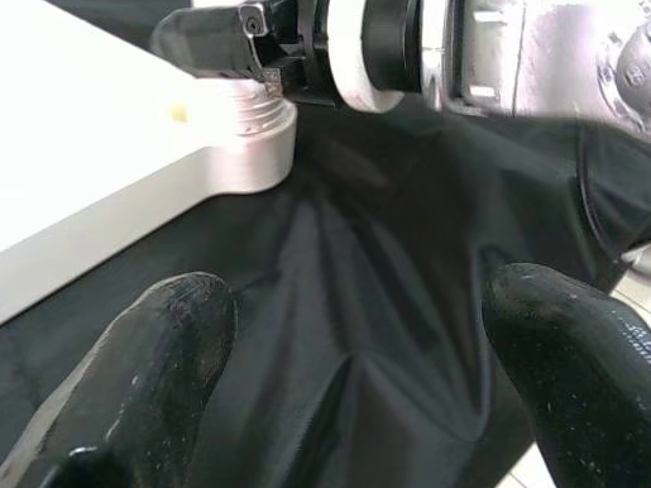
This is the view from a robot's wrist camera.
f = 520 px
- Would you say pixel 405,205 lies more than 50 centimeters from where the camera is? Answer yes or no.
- no
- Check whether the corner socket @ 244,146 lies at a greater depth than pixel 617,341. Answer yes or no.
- yes
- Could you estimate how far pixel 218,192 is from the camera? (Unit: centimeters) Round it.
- 25 centimeters
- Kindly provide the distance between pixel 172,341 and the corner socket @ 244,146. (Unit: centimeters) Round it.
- 17 centimeters
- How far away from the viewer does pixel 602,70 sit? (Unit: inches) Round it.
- 6 inches
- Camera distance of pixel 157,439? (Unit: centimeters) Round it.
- 6 centimeters
